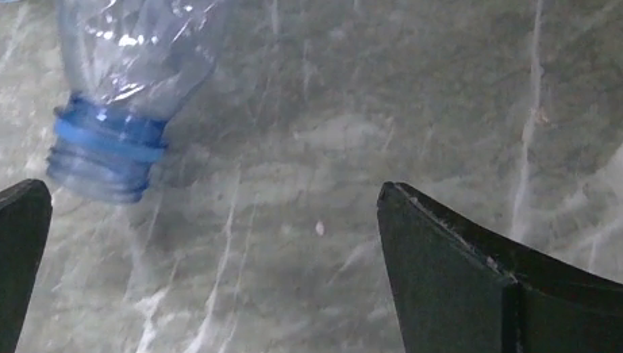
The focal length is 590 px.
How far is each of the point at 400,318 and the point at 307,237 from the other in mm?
43

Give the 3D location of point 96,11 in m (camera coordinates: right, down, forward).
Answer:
(-0.059, -0.045, 0.151)

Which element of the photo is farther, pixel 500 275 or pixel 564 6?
pixel 564 6

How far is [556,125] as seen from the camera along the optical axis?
0.552 ft

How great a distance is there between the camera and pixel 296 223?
17.3 cm

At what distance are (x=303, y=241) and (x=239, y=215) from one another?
2.0 centimetres

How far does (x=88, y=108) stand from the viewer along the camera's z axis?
15.1cm

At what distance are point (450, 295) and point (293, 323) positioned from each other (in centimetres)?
7.4

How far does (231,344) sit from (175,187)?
0.160 ft

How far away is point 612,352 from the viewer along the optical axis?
6.4cm

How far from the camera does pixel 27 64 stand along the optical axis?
18.4 cm

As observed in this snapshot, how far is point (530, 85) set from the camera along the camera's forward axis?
0.169 metres

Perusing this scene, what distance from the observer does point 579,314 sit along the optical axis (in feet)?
0.230

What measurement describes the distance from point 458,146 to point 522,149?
17 millimetres

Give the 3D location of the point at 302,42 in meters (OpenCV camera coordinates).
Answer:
(-0.003, -0.040, 0.176)

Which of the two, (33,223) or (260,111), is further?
(260,111)

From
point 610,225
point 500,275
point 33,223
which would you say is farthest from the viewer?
point 610,225

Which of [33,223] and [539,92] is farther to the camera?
[539,92]

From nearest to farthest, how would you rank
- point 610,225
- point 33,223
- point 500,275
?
point 500,275
point 33,223
point 610,225

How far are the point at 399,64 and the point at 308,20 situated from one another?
30 mm

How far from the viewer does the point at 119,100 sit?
0.503 feet

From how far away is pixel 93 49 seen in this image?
0.152m

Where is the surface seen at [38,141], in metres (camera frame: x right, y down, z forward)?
(-0.090, -0.011, 0.182)
